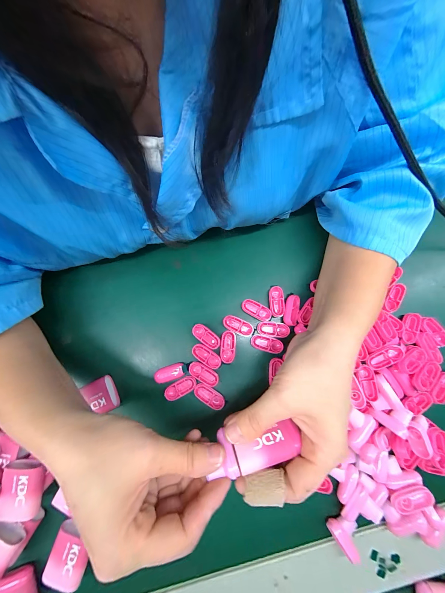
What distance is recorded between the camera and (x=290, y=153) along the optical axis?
0.180 m

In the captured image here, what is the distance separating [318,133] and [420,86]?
0.070 metres

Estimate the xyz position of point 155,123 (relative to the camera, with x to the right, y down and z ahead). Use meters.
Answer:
(-0.054, -0.138, 0.175)

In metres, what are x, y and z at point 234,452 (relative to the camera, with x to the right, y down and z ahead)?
(0.009, 0.111, 0.156)

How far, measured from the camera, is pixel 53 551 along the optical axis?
0.200 meters

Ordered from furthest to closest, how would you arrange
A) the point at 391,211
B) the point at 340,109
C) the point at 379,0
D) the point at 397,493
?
the point at 397,493 → the point at 391,211 → the point at 340,109 → the point at 379,0

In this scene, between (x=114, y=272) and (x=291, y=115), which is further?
(x=114, y=272)

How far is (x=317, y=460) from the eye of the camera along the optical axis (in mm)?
140

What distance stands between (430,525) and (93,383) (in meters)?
0.335

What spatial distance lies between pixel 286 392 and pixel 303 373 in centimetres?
1.7

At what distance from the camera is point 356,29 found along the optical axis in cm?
12.0

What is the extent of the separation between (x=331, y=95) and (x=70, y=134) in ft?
0.579

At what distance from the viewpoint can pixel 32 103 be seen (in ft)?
0.422

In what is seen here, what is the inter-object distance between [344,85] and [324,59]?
0.065 feet

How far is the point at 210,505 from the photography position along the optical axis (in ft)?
0.459

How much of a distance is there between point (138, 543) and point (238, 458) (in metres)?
0.069

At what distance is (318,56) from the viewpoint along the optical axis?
0.436 feet

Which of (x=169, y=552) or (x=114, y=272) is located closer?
(x=169, y=552)

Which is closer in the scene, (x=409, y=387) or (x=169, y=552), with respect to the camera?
(x=169, y=552)

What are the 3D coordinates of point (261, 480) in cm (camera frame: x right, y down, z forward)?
(2.6, 12.5, 14.9)

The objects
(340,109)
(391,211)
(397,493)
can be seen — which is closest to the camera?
(340,109)

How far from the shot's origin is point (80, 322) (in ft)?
0.819

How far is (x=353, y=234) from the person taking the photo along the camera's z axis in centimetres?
18.9
